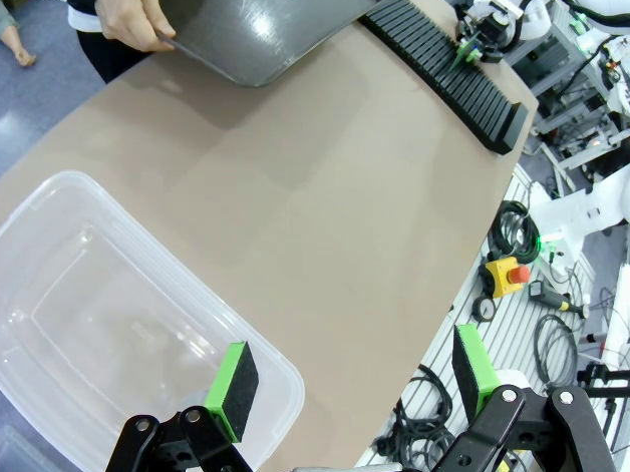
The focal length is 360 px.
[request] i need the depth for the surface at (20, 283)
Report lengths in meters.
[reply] Roughly 0.326m.
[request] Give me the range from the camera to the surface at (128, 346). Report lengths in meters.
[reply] Roughly 0.363m.
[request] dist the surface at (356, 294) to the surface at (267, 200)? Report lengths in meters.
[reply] Roughly 0.172m.
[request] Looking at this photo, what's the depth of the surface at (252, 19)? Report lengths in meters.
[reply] Roughly 0.446m.
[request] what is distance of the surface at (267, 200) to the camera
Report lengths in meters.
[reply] Roughly 0.472m.
